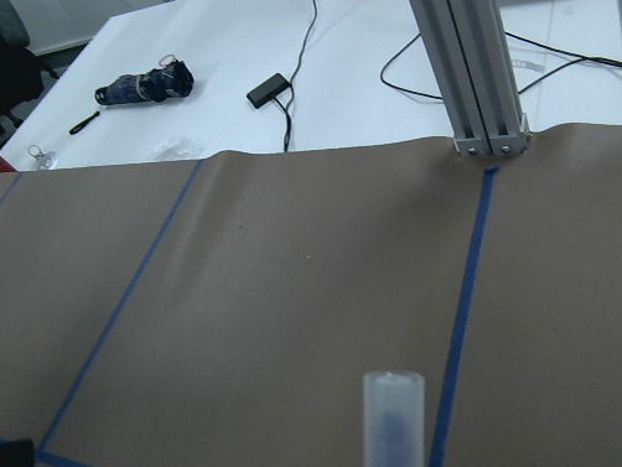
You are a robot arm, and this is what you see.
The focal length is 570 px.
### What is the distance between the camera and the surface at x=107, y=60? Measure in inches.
Depth: 49.4 in.

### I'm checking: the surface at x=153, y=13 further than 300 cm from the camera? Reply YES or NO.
NO

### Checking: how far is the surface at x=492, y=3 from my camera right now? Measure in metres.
I'd estimate 0.443 m.

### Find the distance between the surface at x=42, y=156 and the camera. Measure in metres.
About 1.118 m from the camera.

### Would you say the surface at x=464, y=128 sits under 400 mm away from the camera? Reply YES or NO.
NO

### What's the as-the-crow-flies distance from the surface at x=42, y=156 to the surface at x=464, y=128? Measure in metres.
About 0.880 m apart.

